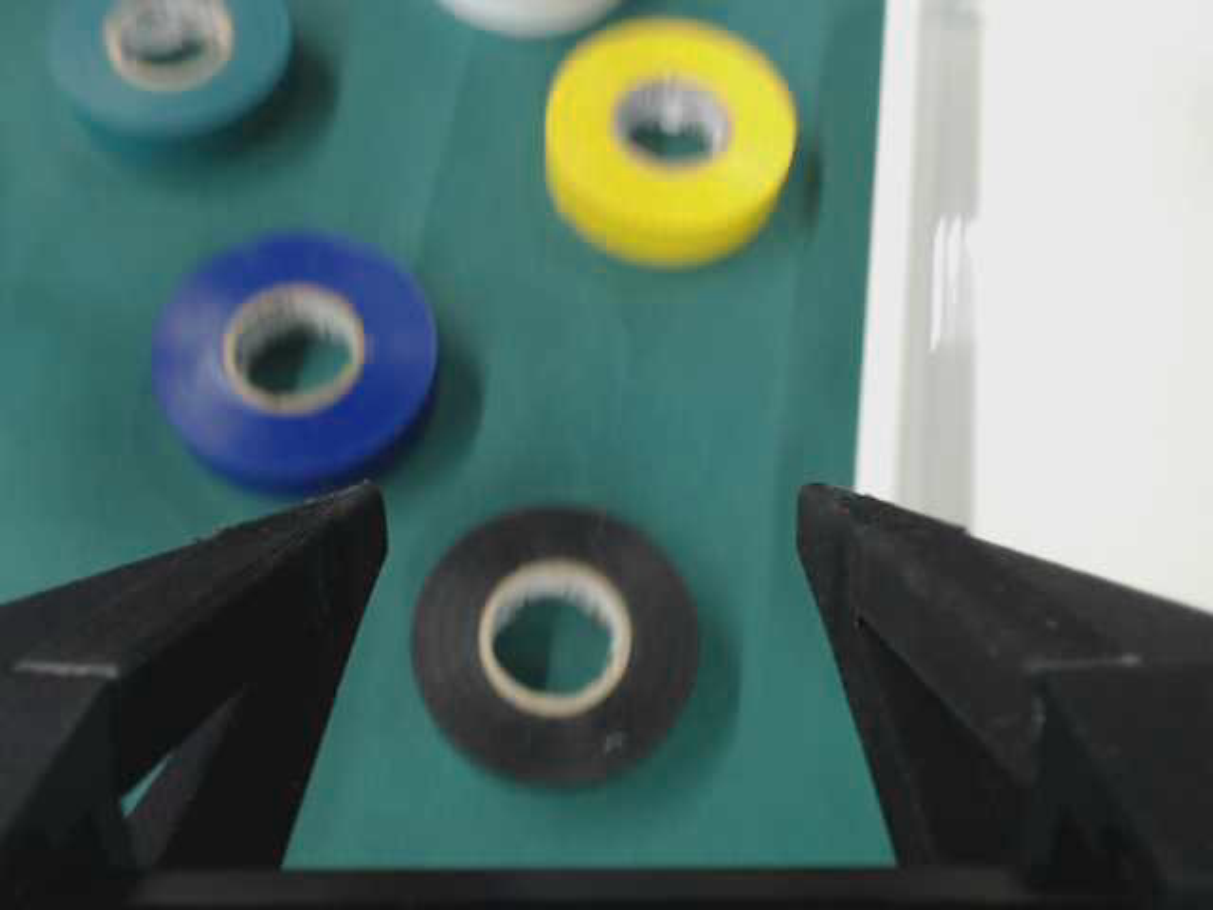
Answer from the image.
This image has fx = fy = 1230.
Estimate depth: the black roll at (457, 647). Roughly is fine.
12 in
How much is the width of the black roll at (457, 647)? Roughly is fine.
3 in
